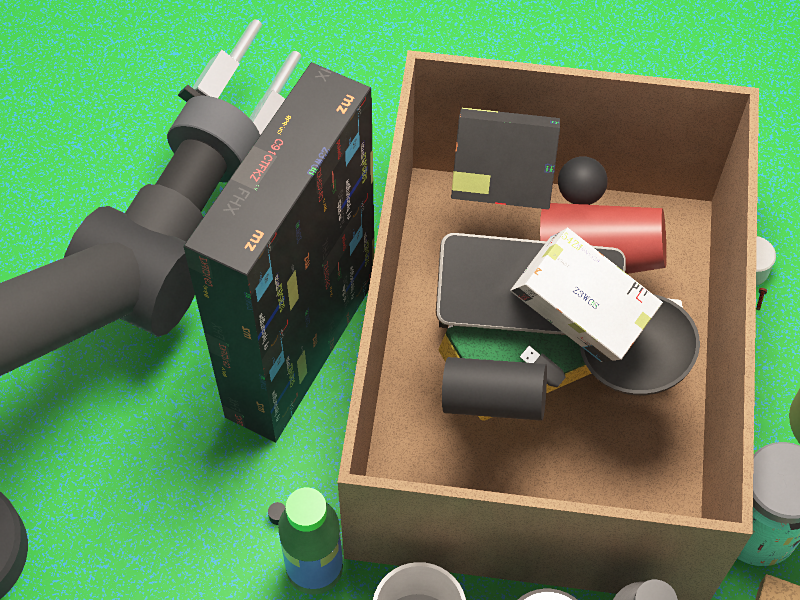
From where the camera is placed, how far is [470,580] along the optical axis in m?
1.198

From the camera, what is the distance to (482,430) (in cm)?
126.0

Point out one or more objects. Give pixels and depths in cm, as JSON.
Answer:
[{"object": "ball", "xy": [582, 180], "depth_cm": 124.0}, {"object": "cylinder", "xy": [494, 388], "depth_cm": 110.4}]

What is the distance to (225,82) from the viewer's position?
1.304 metres

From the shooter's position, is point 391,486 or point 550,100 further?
point 550,100

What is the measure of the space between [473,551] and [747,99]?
44.7 cm

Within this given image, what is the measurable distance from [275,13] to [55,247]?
1.113ft

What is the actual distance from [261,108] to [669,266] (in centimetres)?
40.1

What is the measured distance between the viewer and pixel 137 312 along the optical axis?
119.3 centimetres

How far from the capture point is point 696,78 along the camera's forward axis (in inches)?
57.04

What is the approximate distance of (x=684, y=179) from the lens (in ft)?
4.428

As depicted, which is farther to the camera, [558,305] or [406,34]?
[406,34]

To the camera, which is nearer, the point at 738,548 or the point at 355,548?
the point at 738,548

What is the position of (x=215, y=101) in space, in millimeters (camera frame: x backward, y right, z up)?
(-1274, -162, 174)

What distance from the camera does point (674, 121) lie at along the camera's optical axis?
127.5 centimetres

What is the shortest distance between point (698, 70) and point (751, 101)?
237 millimetres

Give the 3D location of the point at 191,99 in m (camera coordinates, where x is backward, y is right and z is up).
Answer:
(-1.289, -0.185, 0.178)

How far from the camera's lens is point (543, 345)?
1180mm
